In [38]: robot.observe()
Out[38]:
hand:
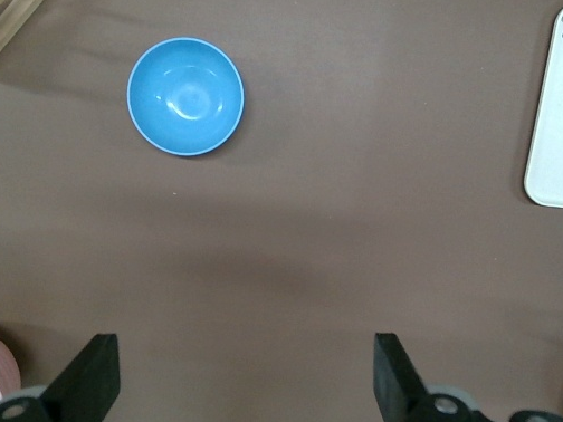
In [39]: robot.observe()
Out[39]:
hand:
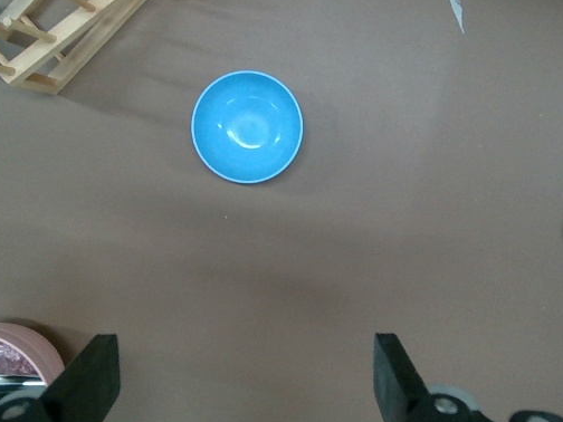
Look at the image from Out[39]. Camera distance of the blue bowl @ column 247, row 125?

56.0 centimeters.

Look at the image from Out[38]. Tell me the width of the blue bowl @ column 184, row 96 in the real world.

13.6 centimeters.

